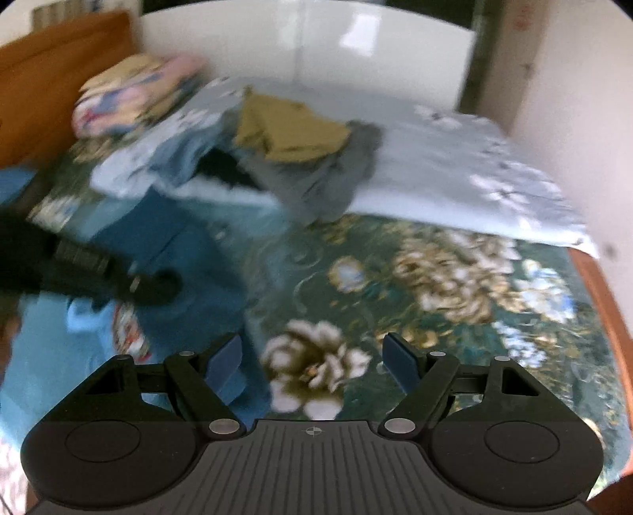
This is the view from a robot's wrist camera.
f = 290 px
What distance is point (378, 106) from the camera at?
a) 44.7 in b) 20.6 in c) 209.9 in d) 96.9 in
a)
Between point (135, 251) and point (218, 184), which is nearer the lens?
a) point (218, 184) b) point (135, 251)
b)
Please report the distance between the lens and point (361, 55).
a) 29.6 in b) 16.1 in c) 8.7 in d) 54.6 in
d)
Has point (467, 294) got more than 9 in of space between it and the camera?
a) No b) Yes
b)
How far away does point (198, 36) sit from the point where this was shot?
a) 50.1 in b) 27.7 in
a)
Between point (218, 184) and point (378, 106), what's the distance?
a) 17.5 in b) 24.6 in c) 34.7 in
c)
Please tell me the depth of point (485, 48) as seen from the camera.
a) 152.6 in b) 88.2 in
b)
